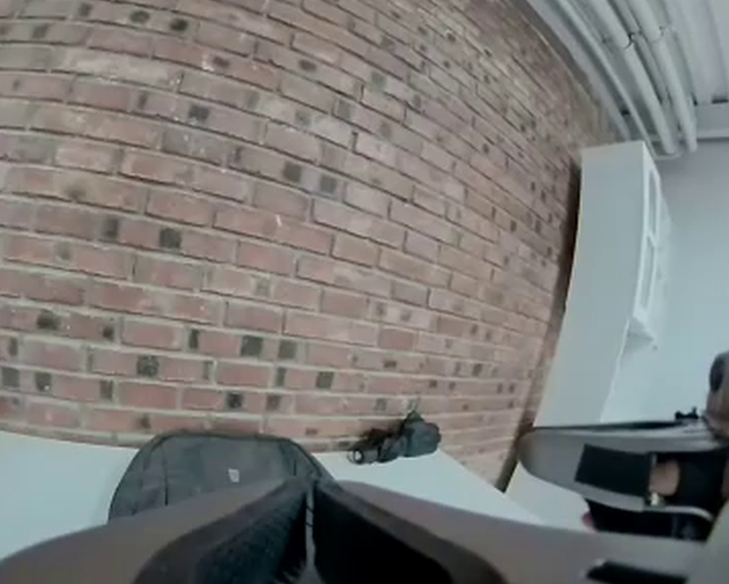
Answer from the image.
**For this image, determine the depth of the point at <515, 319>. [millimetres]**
1075 mm, roughly.

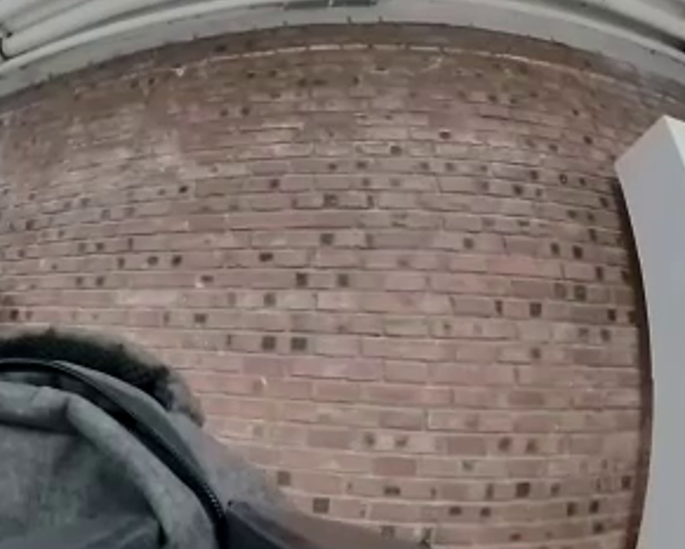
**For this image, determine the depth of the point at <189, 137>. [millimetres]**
1136 mm, roughly.

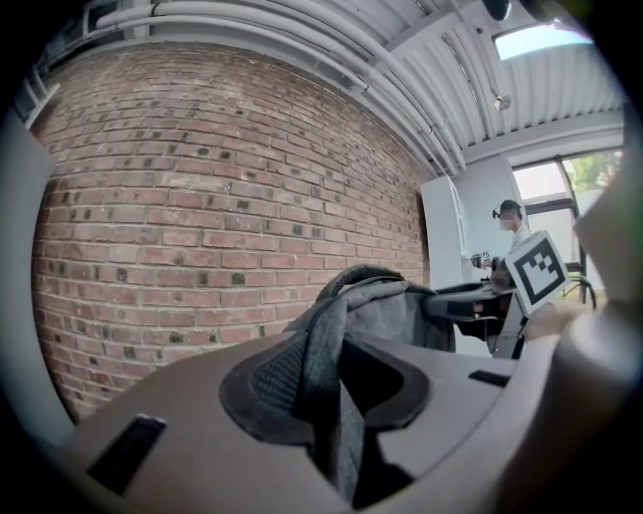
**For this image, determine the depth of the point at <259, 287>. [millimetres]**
467 mm, roughly.

